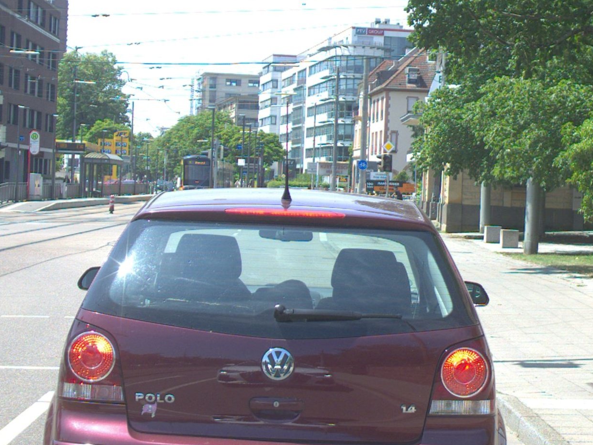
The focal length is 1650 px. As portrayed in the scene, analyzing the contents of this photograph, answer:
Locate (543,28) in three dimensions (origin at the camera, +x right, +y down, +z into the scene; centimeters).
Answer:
(444, -346, 2950)

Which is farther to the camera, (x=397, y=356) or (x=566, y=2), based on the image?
(x=566, y=2)

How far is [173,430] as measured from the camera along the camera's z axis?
542 centimetres

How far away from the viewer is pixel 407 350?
5438 mm

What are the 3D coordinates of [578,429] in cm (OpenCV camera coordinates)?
(170, 124, 993)

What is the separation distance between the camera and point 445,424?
5497mm

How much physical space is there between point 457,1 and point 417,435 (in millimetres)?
23374

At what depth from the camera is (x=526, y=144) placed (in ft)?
141

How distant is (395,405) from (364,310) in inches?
18.2

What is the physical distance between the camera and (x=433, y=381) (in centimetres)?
546

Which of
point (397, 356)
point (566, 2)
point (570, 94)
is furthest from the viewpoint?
point (570, 94)

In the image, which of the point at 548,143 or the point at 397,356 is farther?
the point at 548,143

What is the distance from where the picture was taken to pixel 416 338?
540 cm

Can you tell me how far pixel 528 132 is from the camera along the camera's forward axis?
40.2 m

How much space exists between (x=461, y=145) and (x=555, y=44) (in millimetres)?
24173

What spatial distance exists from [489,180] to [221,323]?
150 ft

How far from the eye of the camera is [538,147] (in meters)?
40.0

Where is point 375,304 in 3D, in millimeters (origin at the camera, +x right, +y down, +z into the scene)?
(279, 288, 5829)

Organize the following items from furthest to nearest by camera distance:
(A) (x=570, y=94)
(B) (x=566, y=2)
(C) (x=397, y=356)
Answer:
(A) (x=570, y=94) → (B) (x=566, y=2) → (C) (x=397, y=356)

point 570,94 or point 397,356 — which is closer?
point 397,356

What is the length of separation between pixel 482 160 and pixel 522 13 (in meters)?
23.0

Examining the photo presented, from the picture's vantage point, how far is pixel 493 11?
26.2 m

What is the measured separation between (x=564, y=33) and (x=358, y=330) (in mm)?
25394
